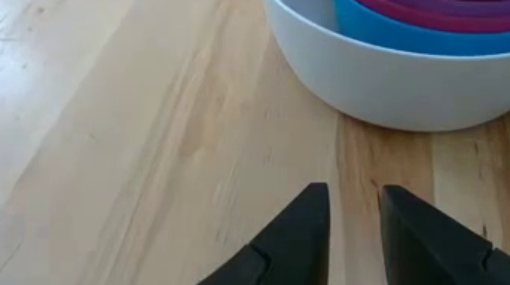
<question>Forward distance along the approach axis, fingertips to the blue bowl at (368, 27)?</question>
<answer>0.109 meters.</answer>
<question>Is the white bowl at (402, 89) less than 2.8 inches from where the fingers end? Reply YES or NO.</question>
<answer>NO.</answer>
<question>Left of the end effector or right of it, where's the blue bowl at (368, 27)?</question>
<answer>Right.</answer>
